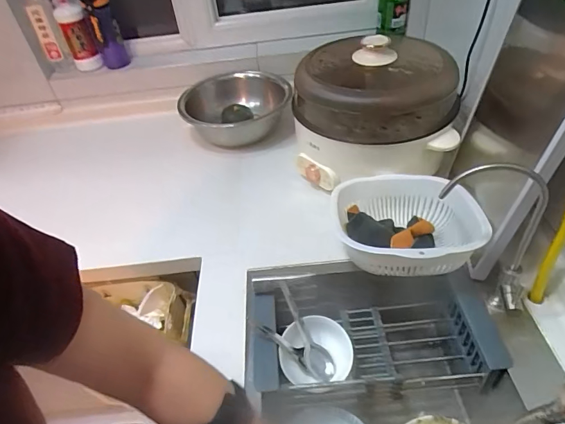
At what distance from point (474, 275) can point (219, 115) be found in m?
0.724

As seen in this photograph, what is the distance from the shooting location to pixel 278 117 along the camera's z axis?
1098 mm

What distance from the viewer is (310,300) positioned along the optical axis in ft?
2.412

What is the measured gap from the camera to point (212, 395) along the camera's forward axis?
0.379m

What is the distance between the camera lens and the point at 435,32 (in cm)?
114.6

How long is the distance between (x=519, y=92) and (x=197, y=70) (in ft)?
2.688

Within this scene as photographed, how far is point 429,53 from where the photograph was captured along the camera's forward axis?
815 mm

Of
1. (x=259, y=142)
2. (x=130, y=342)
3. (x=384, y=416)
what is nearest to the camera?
(x=130, y=342)

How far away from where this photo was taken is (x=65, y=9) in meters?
1.024

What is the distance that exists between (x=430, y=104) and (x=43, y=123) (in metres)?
1.080

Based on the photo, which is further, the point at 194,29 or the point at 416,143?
the point at 194,29

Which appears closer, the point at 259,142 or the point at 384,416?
the point at 384,416

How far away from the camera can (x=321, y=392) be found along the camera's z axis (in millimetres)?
603

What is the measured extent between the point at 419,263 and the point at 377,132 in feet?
0.983

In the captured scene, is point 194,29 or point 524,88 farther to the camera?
point 194,29

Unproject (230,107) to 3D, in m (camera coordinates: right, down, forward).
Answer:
(-0.140, -0.279, 1.071)

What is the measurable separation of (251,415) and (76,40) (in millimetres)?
1078

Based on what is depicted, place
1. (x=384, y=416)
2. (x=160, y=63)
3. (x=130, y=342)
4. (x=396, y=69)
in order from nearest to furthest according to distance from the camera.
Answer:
(x=130, y=342), (x=384, y=416), (x=396, y=69), (x=160, y=63)

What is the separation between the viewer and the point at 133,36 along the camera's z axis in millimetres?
1199

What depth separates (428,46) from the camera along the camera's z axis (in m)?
0.834

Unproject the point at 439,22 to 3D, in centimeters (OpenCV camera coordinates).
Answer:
(44.0, -52.9, 111.9)

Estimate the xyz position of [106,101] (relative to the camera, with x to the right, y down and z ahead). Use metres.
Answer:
(-0.521, -0.326, 1.182)

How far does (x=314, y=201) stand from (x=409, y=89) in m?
0.306
